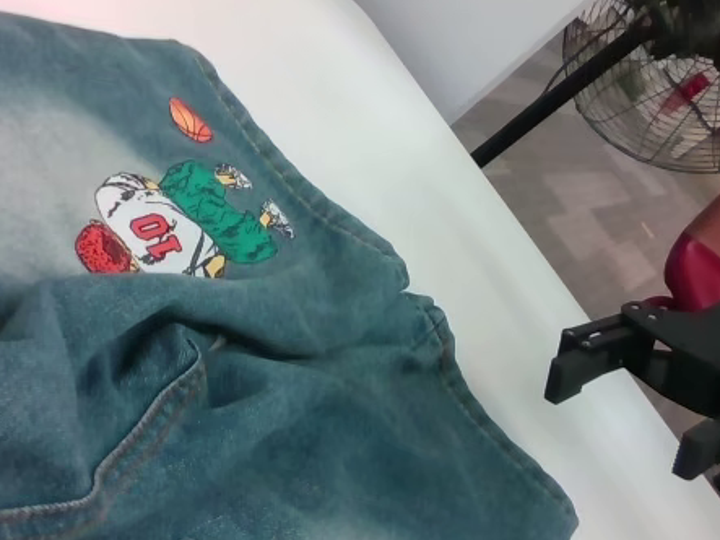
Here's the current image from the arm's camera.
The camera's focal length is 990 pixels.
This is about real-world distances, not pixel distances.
* **range the spot at pixel 374,251 to the spot at pixel 86,153:** 16.3 centimeters
* **the spot at pixel 80,220 z distance from camera:** 36.2 centimeters
* **the spot at pixel 78,139 z distance from camera:** 39.4 centimeters
* **straight-line distance the spot at pixel 418,418 to the spot at pixel 56,10:** 25.9 centimeters
* **viewer distance to the spot at pixel 374,251:** 50.2 centimeters
